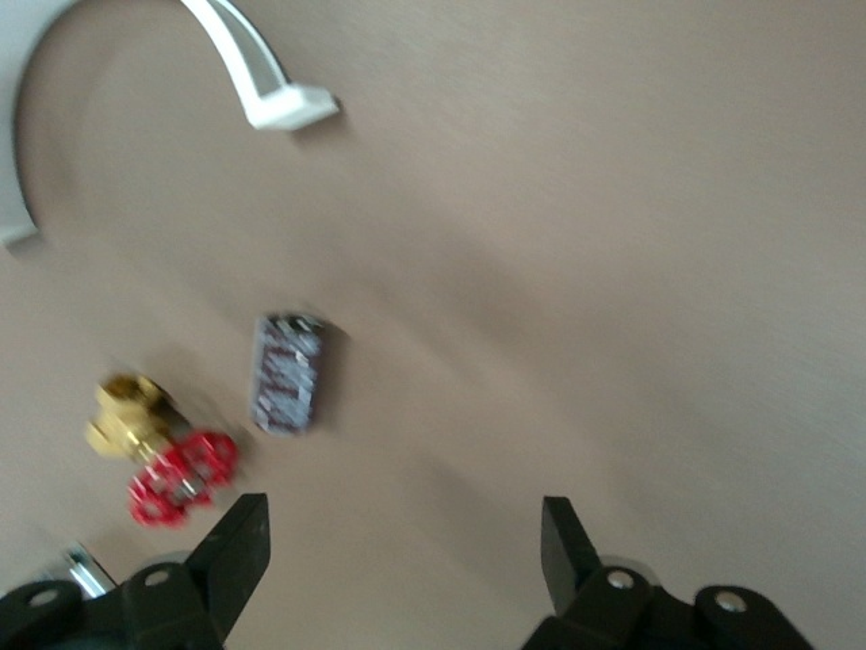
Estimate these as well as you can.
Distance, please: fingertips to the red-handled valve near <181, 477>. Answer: approximately 4.7 inches
